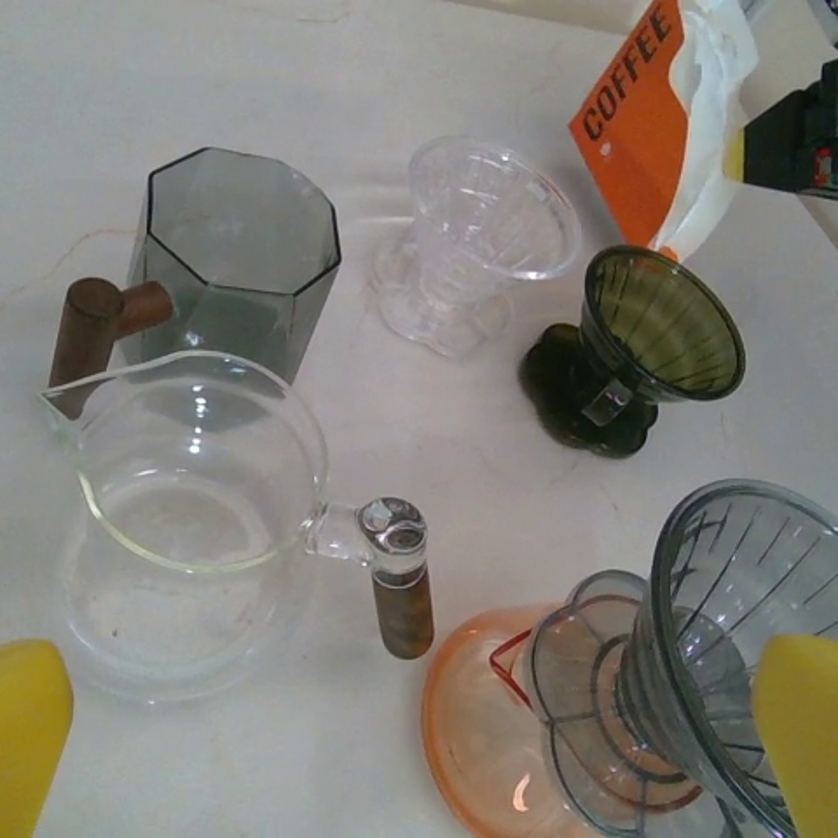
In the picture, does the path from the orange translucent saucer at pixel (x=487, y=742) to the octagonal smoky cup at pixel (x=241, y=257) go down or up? up
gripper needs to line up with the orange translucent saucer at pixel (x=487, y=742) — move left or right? right
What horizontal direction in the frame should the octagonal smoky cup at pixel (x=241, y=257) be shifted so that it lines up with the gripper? right
